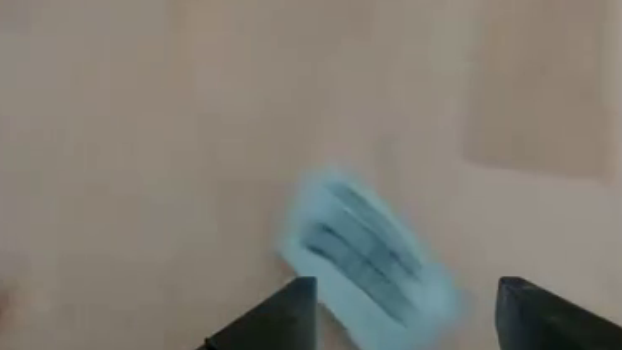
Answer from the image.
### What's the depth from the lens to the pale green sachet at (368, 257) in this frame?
14.1cm

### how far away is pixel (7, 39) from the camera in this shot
15.3cm

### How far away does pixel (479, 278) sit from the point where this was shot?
14.2cm

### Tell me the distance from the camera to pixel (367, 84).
15.7cm

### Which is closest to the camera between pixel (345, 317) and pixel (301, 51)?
pixel (345, 317)

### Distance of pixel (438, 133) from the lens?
15.4cm

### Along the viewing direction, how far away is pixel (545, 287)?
14.3cm

